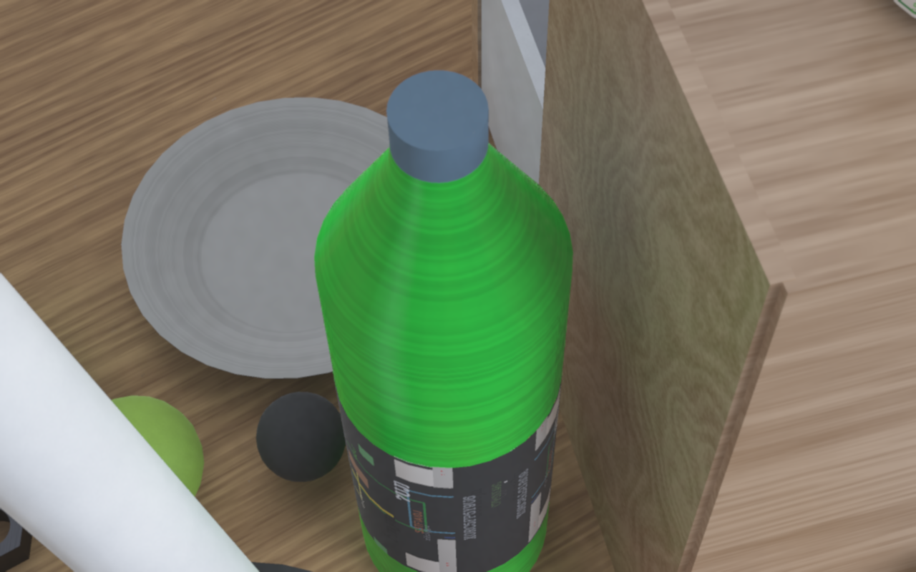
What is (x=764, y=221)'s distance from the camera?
1.262 feet

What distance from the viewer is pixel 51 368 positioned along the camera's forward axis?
1.171 ft

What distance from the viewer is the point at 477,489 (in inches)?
21.92

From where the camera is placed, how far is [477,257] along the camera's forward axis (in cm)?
45.2

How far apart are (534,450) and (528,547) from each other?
0.103 metres

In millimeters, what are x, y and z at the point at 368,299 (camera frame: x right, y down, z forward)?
(-29, 4, 466)

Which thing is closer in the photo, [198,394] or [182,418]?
[182,418]

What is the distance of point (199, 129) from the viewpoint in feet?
2.581

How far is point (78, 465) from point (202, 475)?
30.4 cm

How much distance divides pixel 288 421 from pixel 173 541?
24.4cm

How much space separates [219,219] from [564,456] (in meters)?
0.227

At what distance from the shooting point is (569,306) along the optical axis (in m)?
0.636

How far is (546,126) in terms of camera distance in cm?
59.7

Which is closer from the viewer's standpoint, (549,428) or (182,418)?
(549,428)

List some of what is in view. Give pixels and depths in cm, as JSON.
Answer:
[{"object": "bottle", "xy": [446, 337], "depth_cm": 46.4}, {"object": "plate", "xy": [246, 232], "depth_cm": 77.4}]

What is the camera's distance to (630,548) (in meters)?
0.630

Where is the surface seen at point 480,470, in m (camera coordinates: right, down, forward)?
(0.008, 0.069, 0.542)
